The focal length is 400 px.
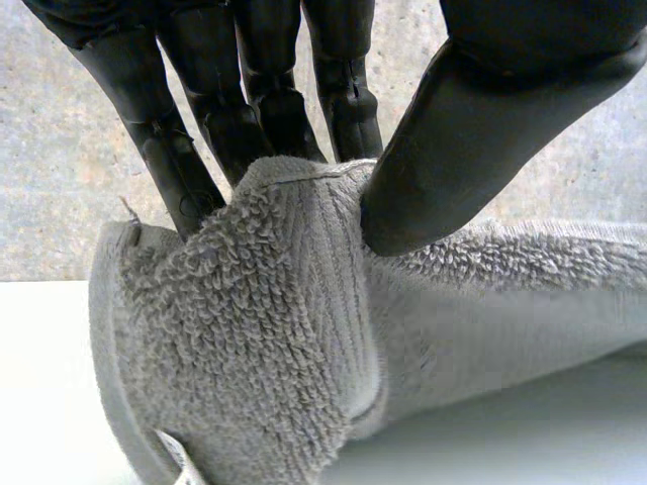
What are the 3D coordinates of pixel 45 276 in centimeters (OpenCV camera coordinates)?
(-37.1, 4.1, 52.4)

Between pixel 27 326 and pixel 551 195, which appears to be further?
pixel 551 195

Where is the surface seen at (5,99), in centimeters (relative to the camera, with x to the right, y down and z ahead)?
(-38.7, -17.8, 47.7)

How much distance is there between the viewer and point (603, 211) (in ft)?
3.144

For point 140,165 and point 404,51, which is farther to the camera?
point 404,51

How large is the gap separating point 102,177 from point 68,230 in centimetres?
8.5

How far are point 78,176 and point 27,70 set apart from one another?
13.4 centimetres

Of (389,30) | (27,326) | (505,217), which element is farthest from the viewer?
(505,217)

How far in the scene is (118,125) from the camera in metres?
0.528

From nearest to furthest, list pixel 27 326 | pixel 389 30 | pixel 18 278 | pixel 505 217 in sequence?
pixel 27 326 < pixel 18 278 < pixel 389 30 < pixel 505 217

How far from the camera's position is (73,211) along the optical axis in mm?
525

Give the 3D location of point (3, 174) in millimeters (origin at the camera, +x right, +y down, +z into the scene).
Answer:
(-399, -89, 489)

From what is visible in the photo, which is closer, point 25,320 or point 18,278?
point 25,320

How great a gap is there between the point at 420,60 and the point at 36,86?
0.574m

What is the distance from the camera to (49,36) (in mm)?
483

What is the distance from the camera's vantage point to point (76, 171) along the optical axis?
1.700 feet

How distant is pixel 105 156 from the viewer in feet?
1.734

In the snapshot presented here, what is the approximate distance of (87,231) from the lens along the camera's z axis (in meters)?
0.535

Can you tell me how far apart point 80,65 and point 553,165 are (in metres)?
0.890

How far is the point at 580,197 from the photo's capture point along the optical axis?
3.007ft

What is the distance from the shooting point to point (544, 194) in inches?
34.12

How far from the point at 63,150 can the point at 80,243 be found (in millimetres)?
123

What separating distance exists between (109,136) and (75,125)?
41mm
